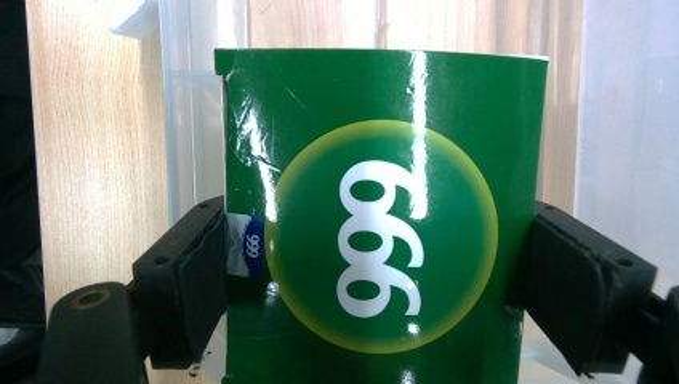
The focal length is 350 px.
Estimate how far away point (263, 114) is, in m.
0.074
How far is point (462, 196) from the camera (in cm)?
7.5
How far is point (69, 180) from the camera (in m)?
0.194
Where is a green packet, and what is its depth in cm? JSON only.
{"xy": [383, 140], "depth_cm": 7.3}
